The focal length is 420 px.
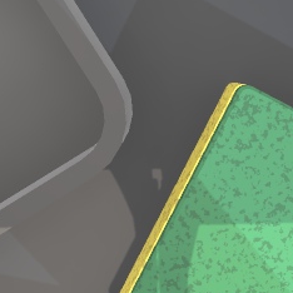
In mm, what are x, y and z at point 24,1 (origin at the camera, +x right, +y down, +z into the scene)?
(-43, -51, 149)

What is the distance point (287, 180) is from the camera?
13.3 cm

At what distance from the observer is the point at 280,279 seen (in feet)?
0.456

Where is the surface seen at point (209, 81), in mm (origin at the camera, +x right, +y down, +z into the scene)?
(24, -24, 155)

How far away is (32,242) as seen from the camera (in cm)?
16.9

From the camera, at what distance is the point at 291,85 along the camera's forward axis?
0.505 ft

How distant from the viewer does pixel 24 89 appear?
0.155 meters

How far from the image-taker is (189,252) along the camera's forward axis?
0.138m

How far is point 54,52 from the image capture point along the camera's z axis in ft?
0.499

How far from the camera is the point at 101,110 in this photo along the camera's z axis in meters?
0.156

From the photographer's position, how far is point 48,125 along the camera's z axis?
0.517 ft
